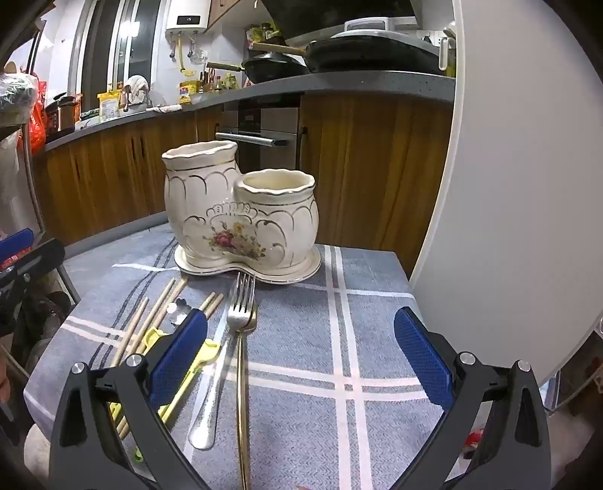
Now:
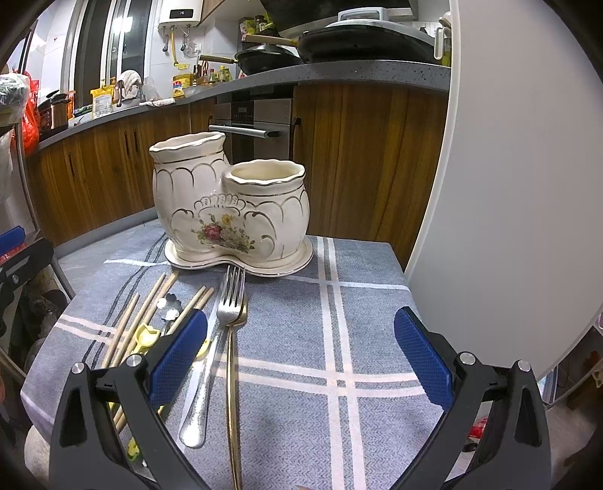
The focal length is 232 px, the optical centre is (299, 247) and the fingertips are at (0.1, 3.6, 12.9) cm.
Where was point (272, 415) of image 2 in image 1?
[281, 418]
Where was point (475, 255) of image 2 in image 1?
[478, 264]
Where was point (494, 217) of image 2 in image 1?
[496, 227]
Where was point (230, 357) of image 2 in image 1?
[241, 362]
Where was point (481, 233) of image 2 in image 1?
[484, 243]
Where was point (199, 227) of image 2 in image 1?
[211, 234]
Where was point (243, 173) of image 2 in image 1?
[255, 183]
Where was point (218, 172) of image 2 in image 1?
[230, 180]
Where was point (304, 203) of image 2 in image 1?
[314, 212]
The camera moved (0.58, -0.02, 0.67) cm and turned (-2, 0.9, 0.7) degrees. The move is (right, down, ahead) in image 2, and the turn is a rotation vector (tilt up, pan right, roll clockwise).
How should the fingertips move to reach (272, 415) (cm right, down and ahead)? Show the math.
Match in image 1: (281, 418)
Lens distortion: too large to triangulate
Depth: about 13.9 cm
Right of the camera: about -2.0 cm
Down from the camera: about 12.5 cm
From the fingertips = (right, down, depth) - fingertips = (-2.0, 12.5, 13.9) - (0.1, 3.6, 12.9) = (-2.1, 8.9, 1.0) cm
Between the fingers? no
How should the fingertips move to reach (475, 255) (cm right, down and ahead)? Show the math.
Match in image 1: (478, 264)
Lens distortion: too large to triangulate
Depth: about 21.4 cm
Right of the camera: about 20.7 cm
Down from the camera: about 0.9 cm
From the fingertips = (right, down, depth) - fingertips = (20.7, 0.9, 21.4) - (0.1, 3.6, 12.9) = (20.6, -2.7, 8.5) cm
Between the fingers? no
